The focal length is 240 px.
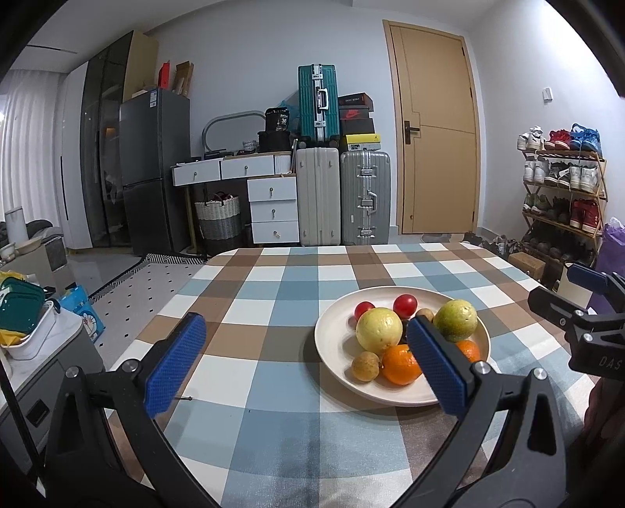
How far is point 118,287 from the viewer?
4.764ft

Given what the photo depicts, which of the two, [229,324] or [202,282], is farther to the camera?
[202,282]

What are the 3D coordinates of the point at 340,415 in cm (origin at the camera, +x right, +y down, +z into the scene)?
(2.9, 14.4, 16.3)

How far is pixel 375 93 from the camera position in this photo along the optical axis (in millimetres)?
2011

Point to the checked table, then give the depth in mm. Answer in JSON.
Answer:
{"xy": [274, 281], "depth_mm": 419}

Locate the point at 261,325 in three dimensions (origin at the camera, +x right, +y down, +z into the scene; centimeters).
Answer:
(-5.7, 10.5, 29.8)

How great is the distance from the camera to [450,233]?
7.970 feet

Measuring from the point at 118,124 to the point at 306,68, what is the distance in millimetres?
2083

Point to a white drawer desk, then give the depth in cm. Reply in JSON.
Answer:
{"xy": [254, 183], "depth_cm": 179.3}

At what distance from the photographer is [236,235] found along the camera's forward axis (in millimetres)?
2037

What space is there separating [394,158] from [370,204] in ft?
2.874

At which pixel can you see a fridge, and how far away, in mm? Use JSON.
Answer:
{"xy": [152, 168], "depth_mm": 1824}

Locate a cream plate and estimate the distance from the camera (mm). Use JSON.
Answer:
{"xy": [332, 353], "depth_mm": 229}

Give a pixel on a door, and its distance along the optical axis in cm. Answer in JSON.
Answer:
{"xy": [434, 129], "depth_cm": 208.6}

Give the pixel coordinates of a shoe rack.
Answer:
[563, 195]

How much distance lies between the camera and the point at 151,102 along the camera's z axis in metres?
1.586

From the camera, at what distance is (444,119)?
6.681 ft

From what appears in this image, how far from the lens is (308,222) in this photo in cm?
185.7

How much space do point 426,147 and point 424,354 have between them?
264.1 cm

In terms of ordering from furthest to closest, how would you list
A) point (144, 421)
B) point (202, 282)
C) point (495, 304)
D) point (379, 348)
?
point (202, 282), point (495, 304), point (379, 348), point (144, 421)

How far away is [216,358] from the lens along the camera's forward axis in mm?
234

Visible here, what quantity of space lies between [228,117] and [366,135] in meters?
1.416

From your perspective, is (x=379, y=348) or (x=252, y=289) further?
(x=252, y=289)
